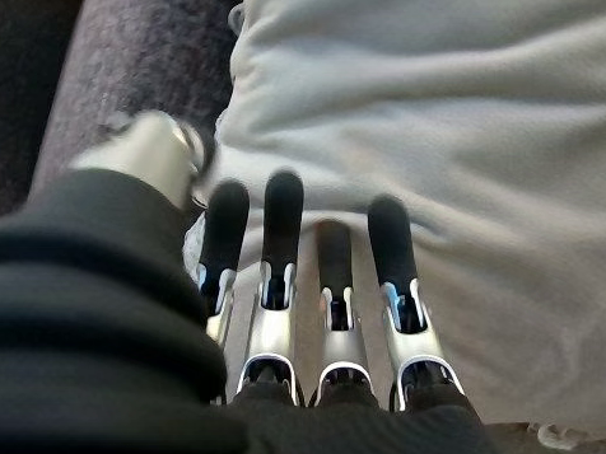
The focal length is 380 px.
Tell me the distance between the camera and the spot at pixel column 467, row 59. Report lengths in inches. 5.6 inches
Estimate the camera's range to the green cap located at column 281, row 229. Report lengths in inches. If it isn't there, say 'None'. None
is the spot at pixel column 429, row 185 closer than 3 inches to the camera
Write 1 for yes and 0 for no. 0
